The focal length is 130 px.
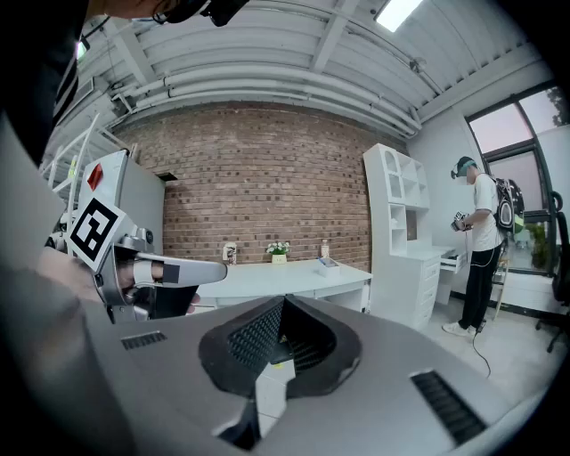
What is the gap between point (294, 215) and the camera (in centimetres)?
123.7

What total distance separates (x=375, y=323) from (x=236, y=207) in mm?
1209

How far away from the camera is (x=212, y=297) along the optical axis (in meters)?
0.52

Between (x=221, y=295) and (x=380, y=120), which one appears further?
(x=380, y=120)

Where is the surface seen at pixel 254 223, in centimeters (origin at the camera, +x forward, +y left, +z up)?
(116.5, 28.1, 5.3)

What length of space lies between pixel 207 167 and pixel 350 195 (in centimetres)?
147.8

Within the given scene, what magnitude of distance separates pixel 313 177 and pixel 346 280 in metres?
1.01

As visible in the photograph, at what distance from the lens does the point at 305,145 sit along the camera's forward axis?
1280mm

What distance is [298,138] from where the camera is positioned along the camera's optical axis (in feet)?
4.16

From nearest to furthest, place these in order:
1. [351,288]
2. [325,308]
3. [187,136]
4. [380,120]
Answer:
[325,308]
[351,288]
[187,136]
[380,120]

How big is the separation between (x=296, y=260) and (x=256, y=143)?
1.20 meters

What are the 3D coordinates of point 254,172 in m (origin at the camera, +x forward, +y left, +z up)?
(1.173, 0.296, 0.526)

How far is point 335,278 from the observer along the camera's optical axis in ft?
2.31

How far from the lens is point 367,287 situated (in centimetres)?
135.8

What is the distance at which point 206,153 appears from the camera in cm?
108.4

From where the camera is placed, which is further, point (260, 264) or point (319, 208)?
point (319, 208)

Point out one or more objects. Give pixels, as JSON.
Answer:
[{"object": "box", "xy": [327, 263]}]

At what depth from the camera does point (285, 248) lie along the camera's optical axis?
1.10 meters
